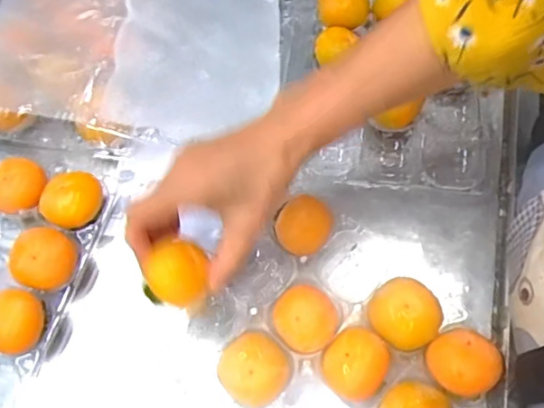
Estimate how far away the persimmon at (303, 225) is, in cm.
42.9
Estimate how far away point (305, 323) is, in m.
0.38
